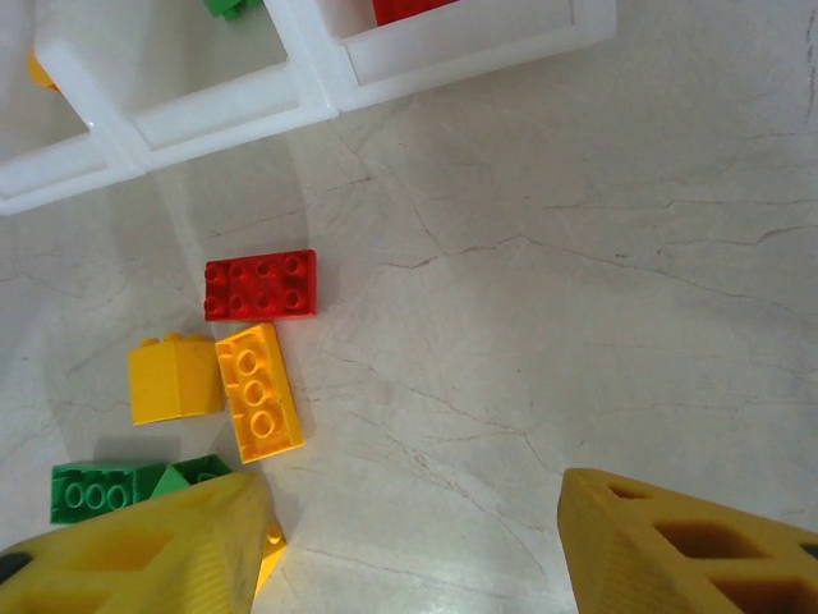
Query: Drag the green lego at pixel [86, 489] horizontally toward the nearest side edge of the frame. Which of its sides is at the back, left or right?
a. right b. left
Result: a. right
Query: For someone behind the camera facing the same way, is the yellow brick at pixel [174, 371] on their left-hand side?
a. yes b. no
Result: a. yes
